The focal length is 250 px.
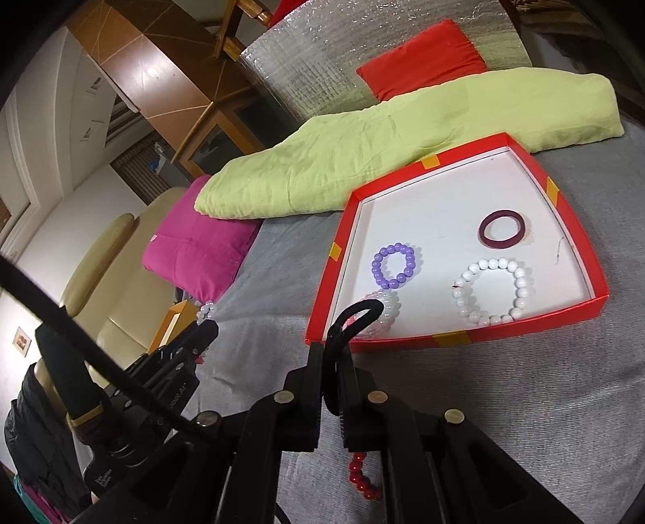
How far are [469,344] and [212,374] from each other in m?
0.36

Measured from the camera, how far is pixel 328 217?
439 millimetres

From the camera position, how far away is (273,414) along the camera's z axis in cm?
6.9

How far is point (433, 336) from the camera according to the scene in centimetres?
16.1

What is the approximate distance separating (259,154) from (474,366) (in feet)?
1.99

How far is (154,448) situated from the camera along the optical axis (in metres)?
0.09

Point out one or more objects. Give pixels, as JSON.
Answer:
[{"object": "white bead bracelet", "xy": [493, 292]}, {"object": "red bead bracelet", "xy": [363, 478]}, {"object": "dark red ring", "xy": [502, 231]}, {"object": "purple bead bracelet", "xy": [393, 266]}, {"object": "black hair tie", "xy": [356, 318]}]

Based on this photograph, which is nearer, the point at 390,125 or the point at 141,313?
the point at 390,125

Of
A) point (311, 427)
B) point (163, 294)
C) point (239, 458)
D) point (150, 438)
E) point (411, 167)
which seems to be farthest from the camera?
point (163, 294)

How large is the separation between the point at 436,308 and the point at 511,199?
6.05 inches

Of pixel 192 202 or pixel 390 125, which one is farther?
pixel 192 202

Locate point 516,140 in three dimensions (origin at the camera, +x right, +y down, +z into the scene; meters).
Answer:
(0.255, -0.193, 0.217)

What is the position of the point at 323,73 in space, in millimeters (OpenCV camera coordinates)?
(-14, -792, 680)

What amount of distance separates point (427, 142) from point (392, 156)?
0.06 meters

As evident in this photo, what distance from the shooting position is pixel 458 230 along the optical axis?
0.23 m

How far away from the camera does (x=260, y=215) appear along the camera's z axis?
1.593 ft

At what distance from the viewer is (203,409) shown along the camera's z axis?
12.19 inches

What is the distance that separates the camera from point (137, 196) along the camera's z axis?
3.24m
